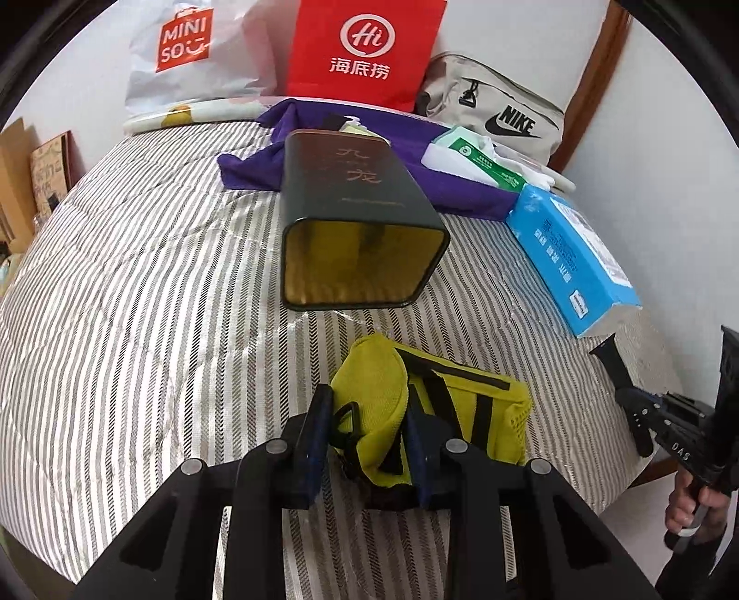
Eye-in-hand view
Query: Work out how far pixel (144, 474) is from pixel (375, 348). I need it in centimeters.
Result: 12.7
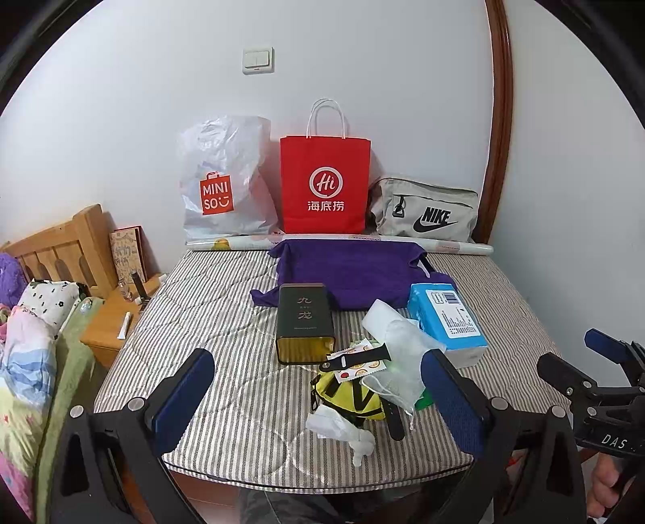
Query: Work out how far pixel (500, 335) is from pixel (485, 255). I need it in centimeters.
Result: 35.8
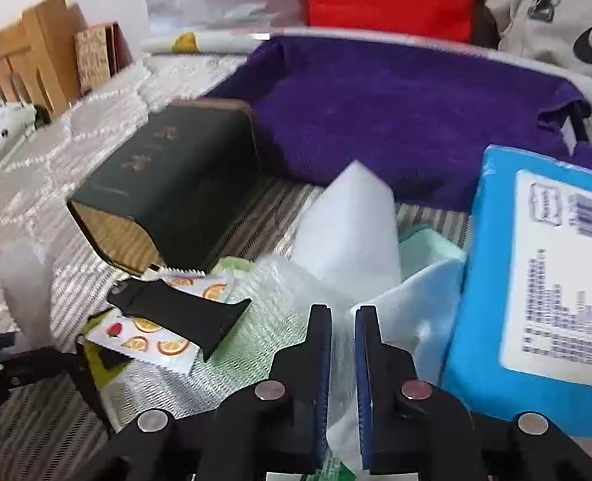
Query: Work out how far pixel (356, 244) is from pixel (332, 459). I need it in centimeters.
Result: 9.7
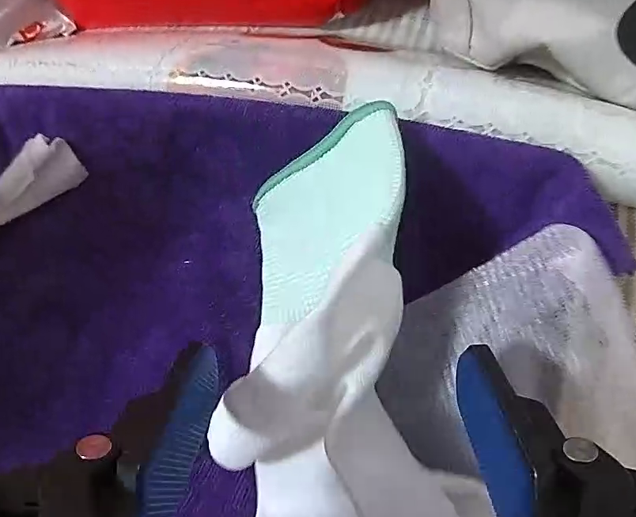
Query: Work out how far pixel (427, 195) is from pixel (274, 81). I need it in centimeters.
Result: 7.9
